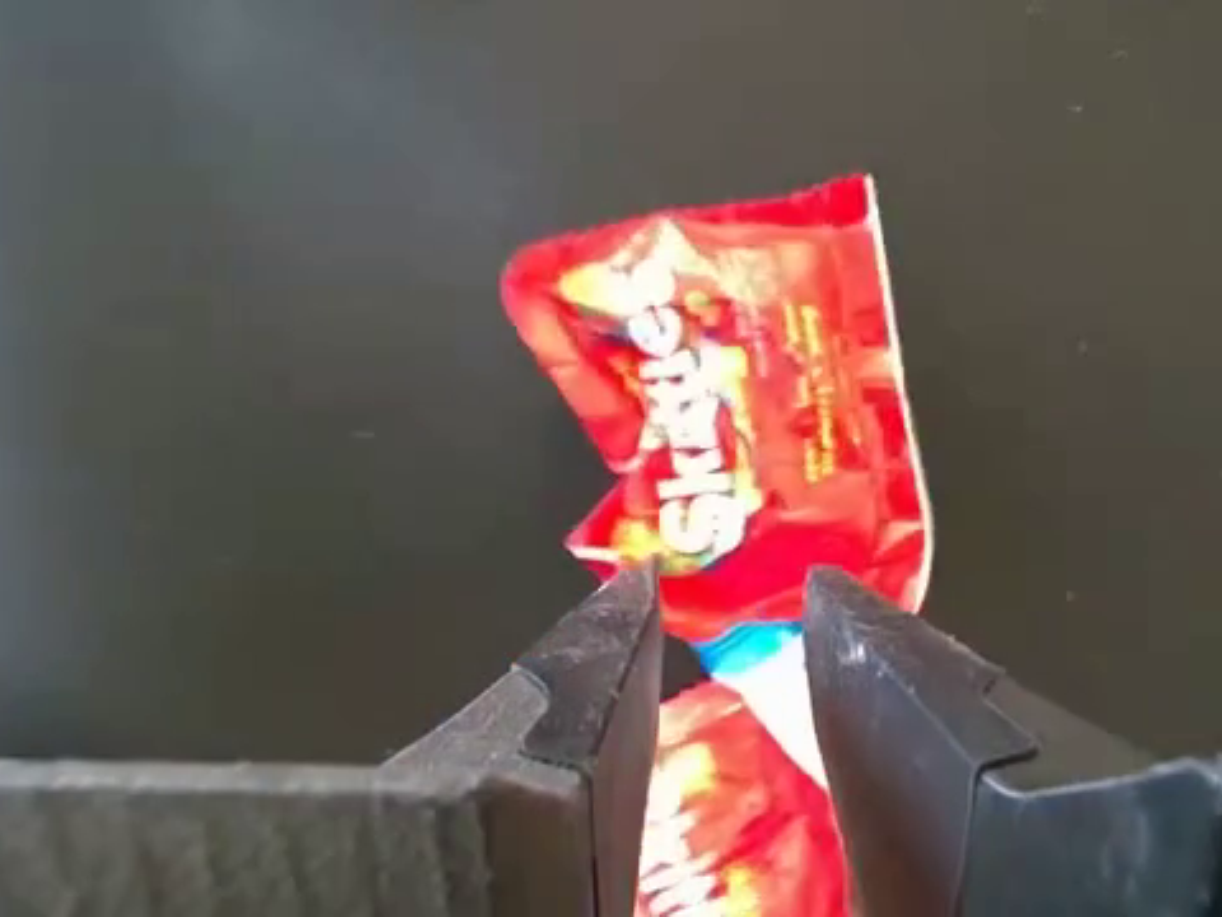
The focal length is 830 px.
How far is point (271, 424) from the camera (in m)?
0.17
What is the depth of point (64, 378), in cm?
16.5
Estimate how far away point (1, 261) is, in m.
0.16
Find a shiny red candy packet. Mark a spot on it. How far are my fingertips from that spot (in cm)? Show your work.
Where the fingertips would meet: at (741, 609), depth: about 11.0 cm
Shiny red candy packet: at (701, 314), depth: about 14.5 cm
Forward = object depth - fingertip depth = 14.5 - 11.0 = 3.5 cm
Right of the fingertips: about -0.4 cm
Down from the fingertips: about -4.6 cm
Distance = sqrt(forward^2 + right^2 + down^2) = sqrt(3.5^2 + (-0.4)^2 + (-4.6)^2) = 5.8 cm
